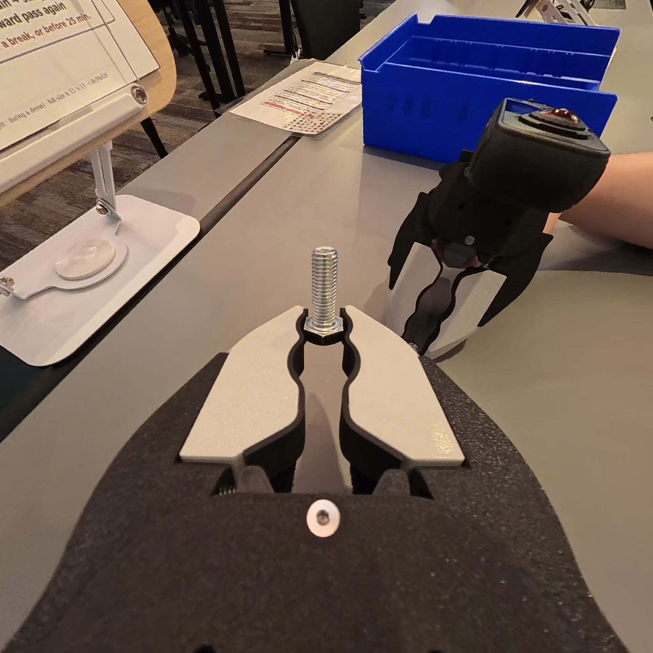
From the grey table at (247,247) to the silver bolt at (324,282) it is 0.254 meters.
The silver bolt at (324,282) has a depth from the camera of 0.102 meters.
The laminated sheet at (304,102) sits 0.517 meters from the camera.
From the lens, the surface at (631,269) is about 0.287 meters away.
